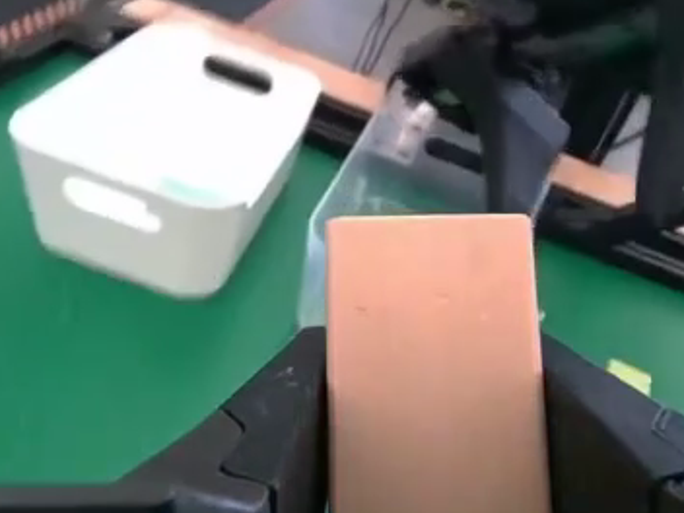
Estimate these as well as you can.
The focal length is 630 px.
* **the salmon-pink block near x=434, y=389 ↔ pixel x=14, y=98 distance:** 0.516 m
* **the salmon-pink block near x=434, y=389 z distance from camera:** 0.087 m
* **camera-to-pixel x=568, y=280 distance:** 0.506 m
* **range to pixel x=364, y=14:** 3.172 m
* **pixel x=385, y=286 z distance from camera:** 0.092 m
